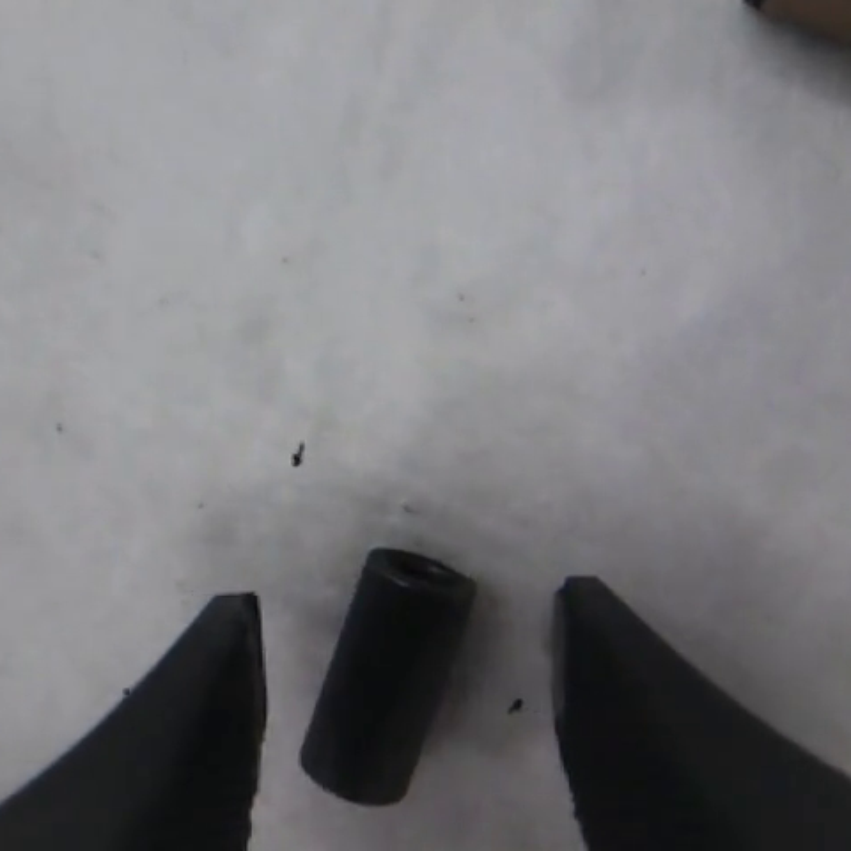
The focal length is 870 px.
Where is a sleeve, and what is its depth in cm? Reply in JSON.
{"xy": [389, 701], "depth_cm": 12.8}
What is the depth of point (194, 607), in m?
0.146
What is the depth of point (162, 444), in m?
0.146
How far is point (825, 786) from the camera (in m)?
0.071
